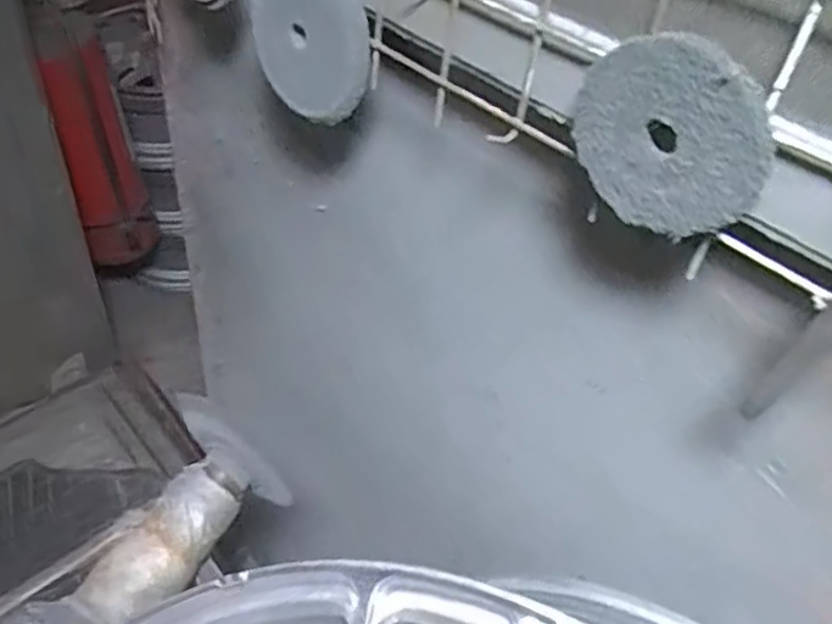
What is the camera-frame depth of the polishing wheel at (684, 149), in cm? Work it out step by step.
Edge pixels: (674, 31), (674, 241)
True size across the view: about 8.7 cm
Size in the image = 241 - 31 = 210 px
Focal length: about 750 px
Depth = focal length * true size / size in the image = 750 * 8.7 / 210 = 31.1 cm
